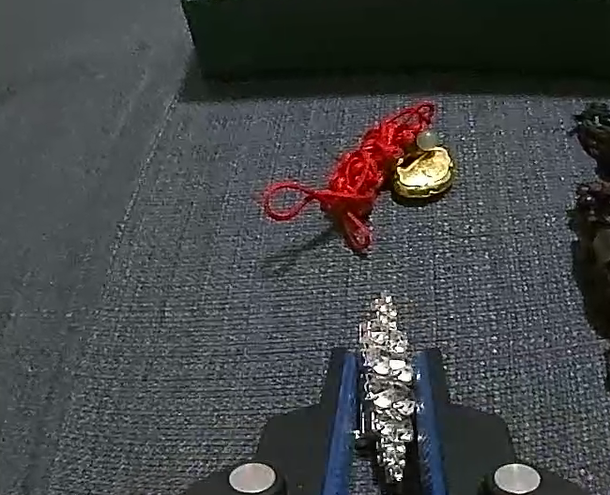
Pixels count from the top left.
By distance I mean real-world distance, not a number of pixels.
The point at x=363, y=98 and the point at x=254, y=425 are 11.4 cm apart.
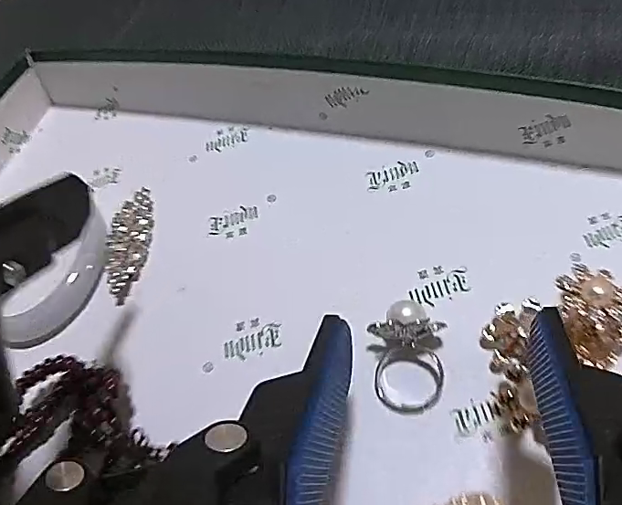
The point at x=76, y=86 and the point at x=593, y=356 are 25.2 cm apart.
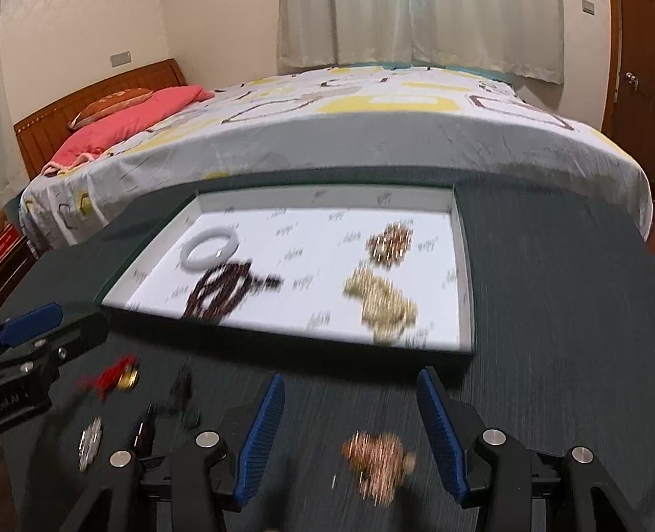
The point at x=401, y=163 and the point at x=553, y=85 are 170.6 cm apart.
